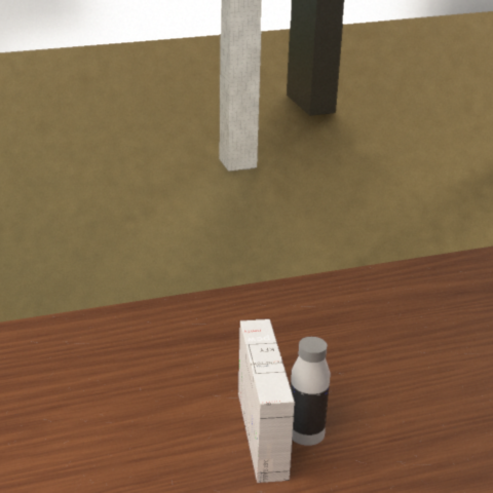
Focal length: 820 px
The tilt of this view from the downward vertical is 61 deg.
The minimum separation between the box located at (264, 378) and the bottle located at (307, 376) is 1.3 cm.
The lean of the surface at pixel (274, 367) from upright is 90 deg.
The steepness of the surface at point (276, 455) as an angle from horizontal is 90 deg.
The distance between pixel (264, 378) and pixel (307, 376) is 5.5 cm.
